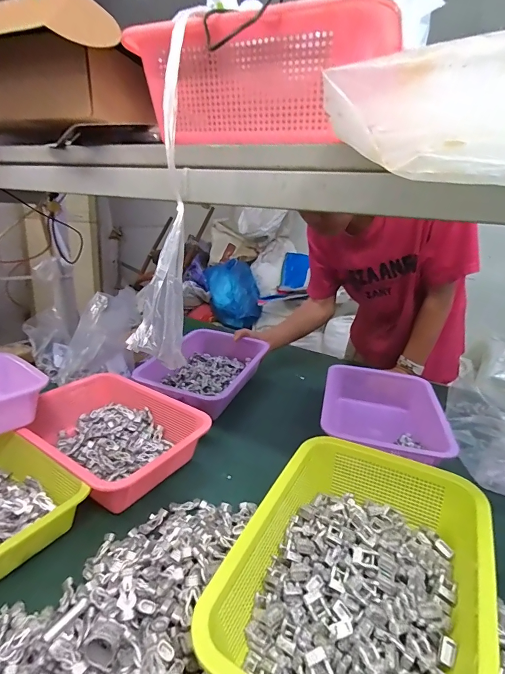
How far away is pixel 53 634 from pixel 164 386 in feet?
1.474

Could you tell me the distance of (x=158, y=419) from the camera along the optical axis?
0.690 m

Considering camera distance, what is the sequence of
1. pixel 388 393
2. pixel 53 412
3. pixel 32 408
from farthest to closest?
pixel 388 393 → pixel 53 412 → pixel 32 408

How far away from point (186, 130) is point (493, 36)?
26.6 centimetres

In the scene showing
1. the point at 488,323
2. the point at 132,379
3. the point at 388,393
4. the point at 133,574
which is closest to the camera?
the point at 133,574

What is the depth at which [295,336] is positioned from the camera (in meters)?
1.016

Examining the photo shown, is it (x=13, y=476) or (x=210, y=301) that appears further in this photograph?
(x=210, y=301)

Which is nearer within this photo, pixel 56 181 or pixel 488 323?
pixel 56 181

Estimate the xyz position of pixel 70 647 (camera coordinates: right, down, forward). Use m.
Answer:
(-0.162, 0.276, 0.324)

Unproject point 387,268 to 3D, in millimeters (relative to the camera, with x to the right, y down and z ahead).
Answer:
(323, -165, 874)

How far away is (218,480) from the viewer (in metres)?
0.649

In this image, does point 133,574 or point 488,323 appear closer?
point 133,574

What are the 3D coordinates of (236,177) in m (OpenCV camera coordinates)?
(-0.015, -0.145, 0.330)

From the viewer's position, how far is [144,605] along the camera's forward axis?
34.1 centimetres

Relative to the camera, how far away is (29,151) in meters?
0.444

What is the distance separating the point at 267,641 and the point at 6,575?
325 mm

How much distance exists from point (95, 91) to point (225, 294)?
1.334m

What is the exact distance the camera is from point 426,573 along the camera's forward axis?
333 millimetres

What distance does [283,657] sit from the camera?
0.285 meters

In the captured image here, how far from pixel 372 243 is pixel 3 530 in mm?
851

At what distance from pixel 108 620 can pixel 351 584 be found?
22.3cm

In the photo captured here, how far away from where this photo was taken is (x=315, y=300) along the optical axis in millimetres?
1056

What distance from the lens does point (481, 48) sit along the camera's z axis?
19.6 centimetres
